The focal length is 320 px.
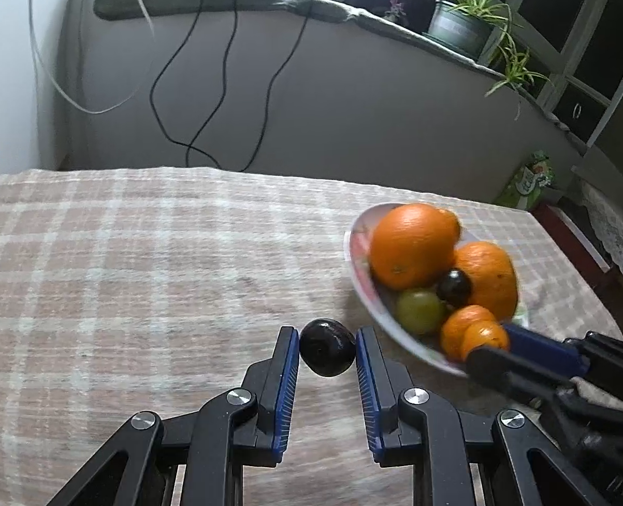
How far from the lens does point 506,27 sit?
44.1 cm

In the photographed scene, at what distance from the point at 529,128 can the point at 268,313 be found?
0.936m

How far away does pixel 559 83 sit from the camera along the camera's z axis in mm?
1430

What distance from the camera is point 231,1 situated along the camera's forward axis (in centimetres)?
36.0

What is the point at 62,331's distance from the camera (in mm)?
146

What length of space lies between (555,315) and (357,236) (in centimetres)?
28.5

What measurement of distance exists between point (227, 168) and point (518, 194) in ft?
2.857

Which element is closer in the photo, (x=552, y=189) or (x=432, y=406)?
(x=432, y=406)

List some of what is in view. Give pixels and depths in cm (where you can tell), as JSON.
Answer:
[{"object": "pink checked cloth", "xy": [101, 273], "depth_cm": 18.4}, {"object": "green fruit", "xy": [419, 310], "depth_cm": 19.7}, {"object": "kumquat", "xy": [487, 340]}, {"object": "potted plant", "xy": [463, 22], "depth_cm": 51.4}, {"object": "white flowered plate", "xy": [360, 268], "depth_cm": 22.5}, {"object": "dark plum", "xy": [454, 284], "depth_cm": 19.5}]

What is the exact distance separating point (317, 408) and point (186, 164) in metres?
0.501

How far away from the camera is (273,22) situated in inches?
15.94

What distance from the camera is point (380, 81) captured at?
1.775 ft

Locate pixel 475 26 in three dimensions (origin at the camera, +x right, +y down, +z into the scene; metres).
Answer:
(0.360, -0.514, 0.513)

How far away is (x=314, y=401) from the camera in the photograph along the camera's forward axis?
17.2 centimetres

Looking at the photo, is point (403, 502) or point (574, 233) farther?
point (574, 233)

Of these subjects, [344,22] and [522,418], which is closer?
[522,418]

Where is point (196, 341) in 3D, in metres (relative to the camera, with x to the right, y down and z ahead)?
(-0.069, 0.053, 0.178)

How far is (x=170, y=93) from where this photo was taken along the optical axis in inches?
17.09
